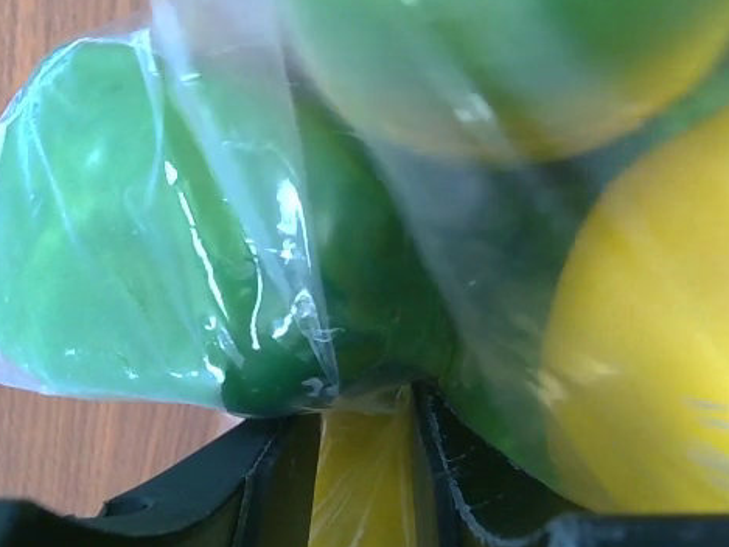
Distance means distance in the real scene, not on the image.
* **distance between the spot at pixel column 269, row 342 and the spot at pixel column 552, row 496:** 5.5 cm.
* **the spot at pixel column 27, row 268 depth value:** 12.0 cm.
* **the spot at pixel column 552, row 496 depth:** 7.3 cm.
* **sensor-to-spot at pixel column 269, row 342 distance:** 10.8 cm.
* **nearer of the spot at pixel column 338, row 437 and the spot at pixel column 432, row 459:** The spot at pixel column 432, row 459.
